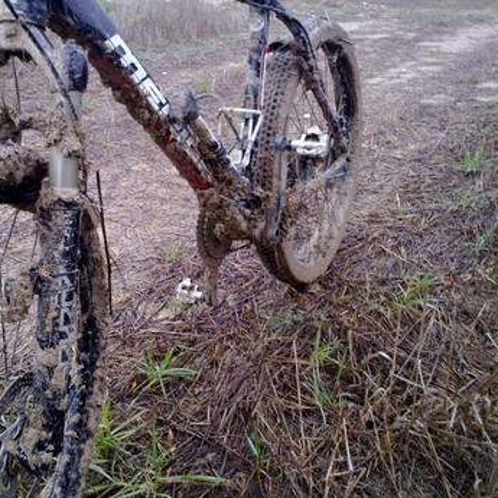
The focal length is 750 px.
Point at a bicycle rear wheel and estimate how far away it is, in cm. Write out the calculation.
Location: (299, 173)
Opposite edges: (296, 286), (319, 18)
Size in the image = √((319 − 296)² + (286 − 18)²) = 269 px
Real size ≈ 64.6 cm
Depth = focal length × real size / size in the image = 750 × 64.6 / 269 = 180.1 cm
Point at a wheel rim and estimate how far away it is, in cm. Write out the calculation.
Location: (299, 173)
Opposite edges: (305, 277), (328, 44)
Size in the image = √((328 − 305)² + (277 − 44)²) = 234 px
Real size ≈ 61.4 cm
Depth = focal length × real size / size in the image = 750 × 61.4 / 234 = 196.8 cm
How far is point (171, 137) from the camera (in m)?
1.367
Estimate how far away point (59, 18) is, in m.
1.139
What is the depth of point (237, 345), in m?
1.666
